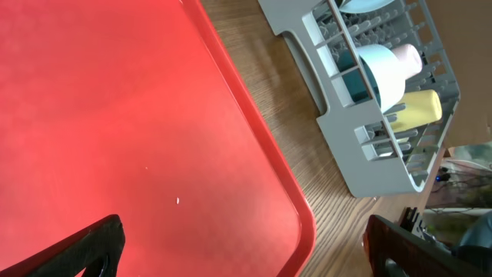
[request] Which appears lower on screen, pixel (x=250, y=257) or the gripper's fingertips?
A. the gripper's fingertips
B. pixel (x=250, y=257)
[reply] B. pixel (x=250, y=257)
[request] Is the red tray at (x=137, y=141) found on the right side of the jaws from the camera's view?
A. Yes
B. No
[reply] B. No
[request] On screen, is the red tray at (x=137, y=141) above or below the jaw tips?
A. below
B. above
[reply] B. above
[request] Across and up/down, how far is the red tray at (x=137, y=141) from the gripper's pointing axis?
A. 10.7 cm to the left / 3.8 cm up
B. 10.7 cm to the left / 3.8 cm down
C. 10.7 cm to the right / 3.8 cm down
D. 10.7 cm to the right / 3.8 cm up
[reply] B. 10.7 cm to the left / 3.8 cm down
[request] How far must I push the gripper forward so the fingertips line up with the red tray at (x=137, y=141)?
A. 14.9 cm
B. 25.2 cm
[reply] A. 14.9 cm
